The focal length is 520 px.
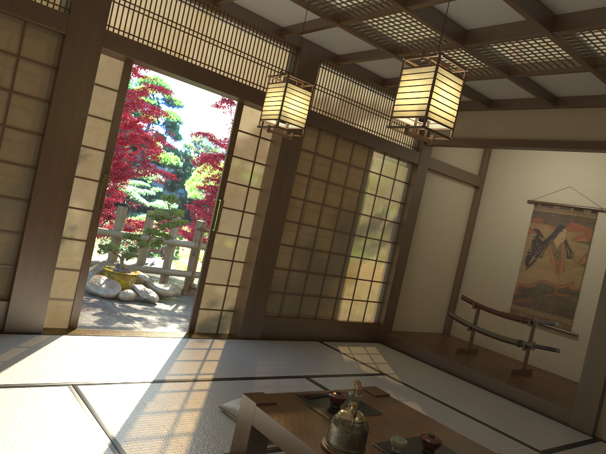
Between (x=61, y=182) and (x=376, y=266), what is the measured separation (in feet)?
12.1

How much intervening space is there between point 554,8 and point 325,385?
127 inches

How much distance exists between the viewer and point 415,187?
639 centimetres

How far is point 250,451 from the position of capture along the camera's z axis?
260cm

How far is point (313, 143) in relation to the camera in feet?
17.9

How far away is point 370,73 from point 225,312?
296 centimetres

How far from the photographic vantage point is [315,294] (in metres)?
5.77

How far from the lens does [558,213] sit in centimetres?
639

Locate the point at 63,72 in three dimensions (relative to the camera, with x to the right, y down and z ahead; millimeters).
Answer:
(-1743, -1127, 3821)

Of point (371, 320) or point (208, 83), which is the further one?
point (371, 320)

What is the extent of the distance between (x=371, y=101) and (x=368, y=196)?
3.51 feet

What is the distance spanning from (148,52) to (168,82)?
6975mm

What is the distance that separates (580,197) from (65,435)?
5.95 metres

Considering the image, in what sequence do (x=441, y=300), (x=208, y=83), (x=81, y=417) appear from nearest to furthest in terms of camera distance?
(x=81, y=417) < (x=208, y=83) < (x=441, y=300)

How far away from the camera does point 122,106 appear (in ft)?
14.1

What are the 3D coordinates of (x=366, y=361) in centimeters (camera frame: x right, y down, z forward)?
(65, 137, 532)

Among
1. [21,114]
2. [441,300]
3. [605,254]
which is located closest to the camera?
[21,114]

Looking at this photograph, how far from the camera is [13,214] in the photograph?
3.84 metres

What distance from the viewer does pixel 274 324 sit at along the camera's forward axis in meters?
5.43

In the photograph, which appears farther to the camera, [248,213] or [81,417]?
[248,213]

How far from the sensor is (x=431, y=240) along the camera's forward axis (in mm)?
6861

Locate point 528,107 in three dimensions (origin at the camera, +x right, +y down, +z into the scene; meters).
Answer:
(2.32, -1.23, 5.38)

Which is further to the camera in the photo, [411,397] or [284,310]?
[284,310]
